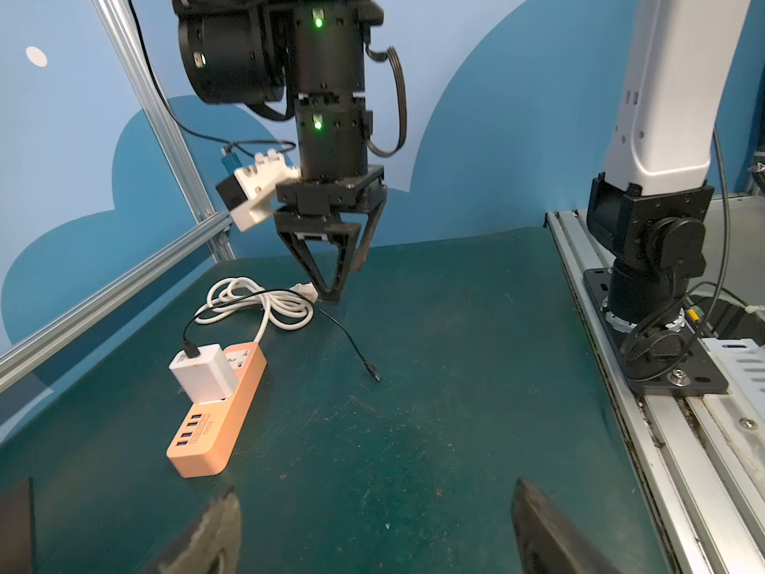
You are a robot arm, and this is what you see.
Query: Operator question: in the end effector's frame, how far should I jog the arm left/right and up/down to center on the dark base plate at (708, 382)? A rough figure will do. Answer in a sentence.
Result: Shift 0.28 meters to the right and 0.11 meters down.
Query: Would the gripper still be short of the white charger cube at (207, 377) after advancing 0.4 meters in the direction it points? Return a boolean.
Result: false
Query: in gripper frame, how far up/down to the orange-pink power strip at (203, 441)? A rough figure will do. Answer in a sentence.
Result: It's 0.18 meters down.
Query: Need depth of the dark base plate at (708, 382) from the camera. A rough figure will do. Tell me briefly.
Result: 0.29 meters, roughly.
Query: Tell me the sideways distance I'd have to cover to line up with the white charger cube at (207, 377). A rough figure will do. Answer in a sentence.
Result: It comes to 0.17 meters to the left.
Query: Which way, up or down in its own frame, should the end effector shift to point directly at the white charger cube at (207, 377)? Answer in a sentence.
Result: Move down.
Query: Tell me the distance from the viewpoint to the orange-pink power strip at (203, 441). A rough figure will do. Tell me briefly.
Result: Around 0.32 meters.
